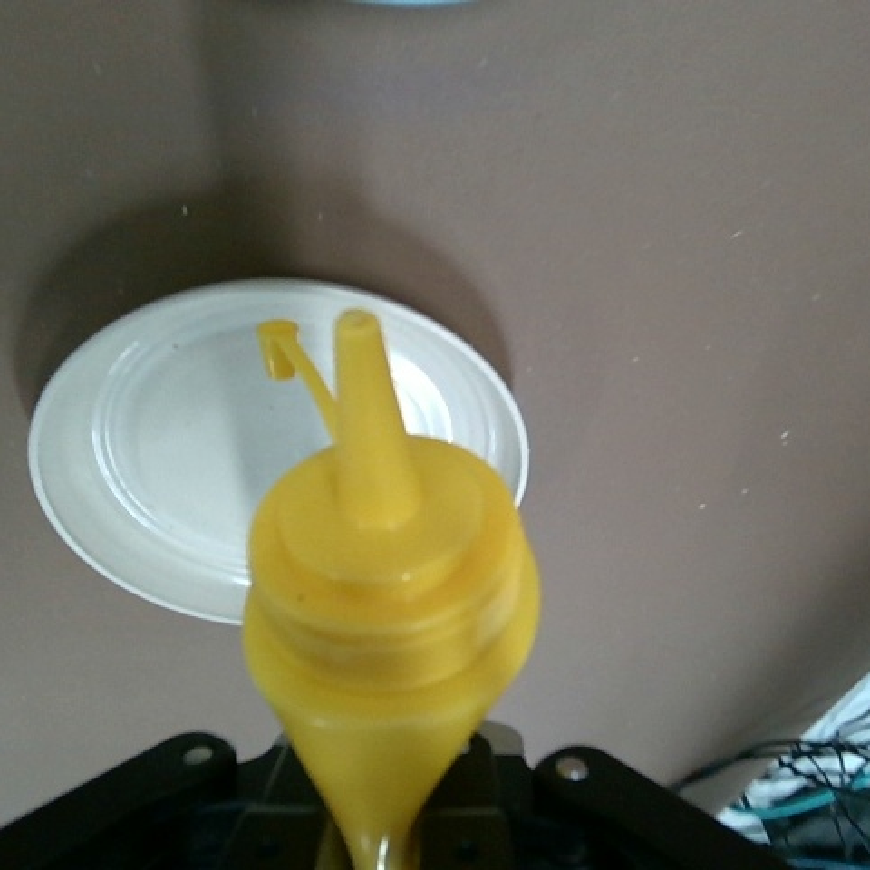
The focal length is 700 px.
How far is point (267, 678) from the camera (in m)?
0.10
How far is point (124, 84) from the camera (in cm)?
21.0
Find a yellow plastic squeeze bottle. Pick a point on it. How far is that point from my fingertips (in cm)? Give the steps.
Where the fingertips would meet: at (420, 693), depth ≈ 16.4 cm
Yellow plastic squeeze bottle: at (381, 582), depth ≈ 9.5 cm
Forward = object depth - fingertip depth = 9.5 - 16.4 = -6.9 cm
Right of the fingertips ≈ -0.1 cm
Down from the fingertips ≈ -4.0 cm
Total distance = sqrt(forward^2 + right^2 + down^2) = sqrt((-6.9)^2 + (-0.1)^2 + (-4.0)^2) = 8.0 cm
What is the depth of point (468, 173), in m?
0.24
